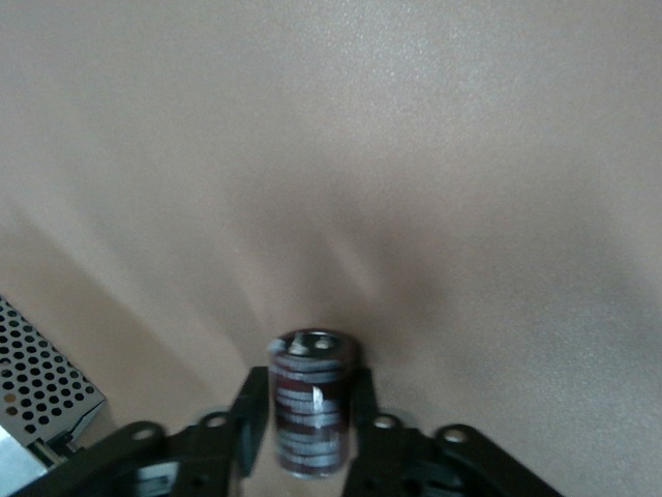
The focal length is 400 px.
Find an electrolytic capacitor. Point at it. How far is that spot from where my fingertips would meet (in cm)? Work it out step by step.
Where the fingertips would meet: pixel (309, 404), depth: about 16.4 cm
Electrolytic capacitor: pixel (313, 361), depth: about 13.4 cm
Ahead = object depth - fingertip depth = 13.4 - 16.4 = -3.0 cm
Right of the fingertips: about 0.4 cm
Down from the fingertips: about -2.6 cm
Straight-line distance = sqrt(ahead^2 + right^2 + down^2) = sqrt((-3.0)^2 + 0.4^2 + (-2.6)^2) = 4.0 cm
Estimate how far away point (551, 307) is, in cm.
13.8
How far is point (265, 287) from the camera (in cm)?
16.1
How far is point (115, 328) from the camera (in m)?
0.183
